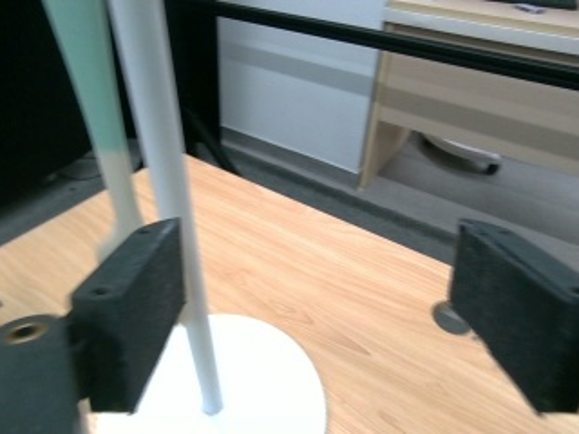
Do you think the spot at pixel (205,261) or the spot at pixel (351,69) is closer to the camera?
A) the spot at pixel (351,69)
B) the spot at pixel (205,261)
Answer: B) the spot at pixel (205,261)
Give me the range from the camera to the spot at pixel (398,116).
A) 81.9 cm
B) 142.2 cm
Answer: B) 142.2 cm
Depth reading at the spot at pixel (28,308)?
A) 26.2 cm
B) 15.2 cm
C) 45.2 cm
Answer: C) 45.2 cm
